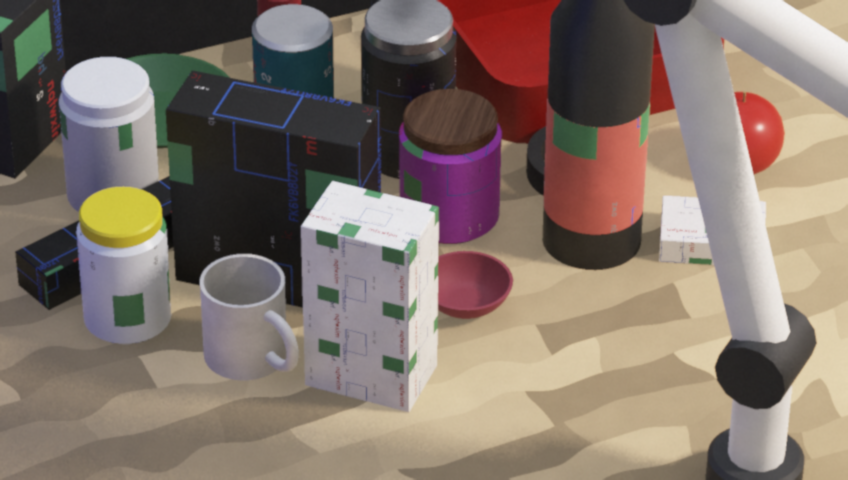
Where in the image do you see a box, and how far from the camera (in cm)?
[259,169], 255.4 cm

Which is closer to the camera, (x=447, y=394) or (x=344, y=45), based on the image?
(x=447, y=394)

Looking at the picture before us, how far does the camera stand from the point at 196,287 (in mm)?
2655

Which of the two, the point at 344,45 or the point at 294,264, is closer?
the point at 294,264

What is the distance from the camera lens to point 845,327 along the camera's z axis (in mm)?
2616

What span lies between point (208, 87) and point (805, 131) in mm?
600

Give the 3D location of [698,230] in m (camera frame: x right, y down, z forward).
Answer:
(0.241, -0.008, 2.680)

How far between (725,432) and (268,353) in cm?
38.8

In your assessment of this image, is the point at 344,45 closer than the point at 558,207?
No

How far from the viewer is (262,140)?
2.534m

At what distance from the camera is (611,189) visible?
2.623 m

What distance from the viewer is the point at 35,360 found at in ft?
8.456

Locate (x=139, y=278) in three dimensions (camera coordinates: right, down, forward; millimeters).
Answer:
(-237, 32, 2547)

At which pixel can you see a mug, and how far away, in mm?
[246, 318], 2517 mm

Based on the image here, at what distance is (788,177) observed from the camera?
2.783 meters

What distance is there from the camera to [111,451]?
2488 mm

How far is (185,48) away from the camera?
327.6 centimetres

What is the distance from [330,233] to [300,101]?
0.162 meters

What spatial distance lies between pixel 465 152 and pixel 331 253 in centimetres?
23.4
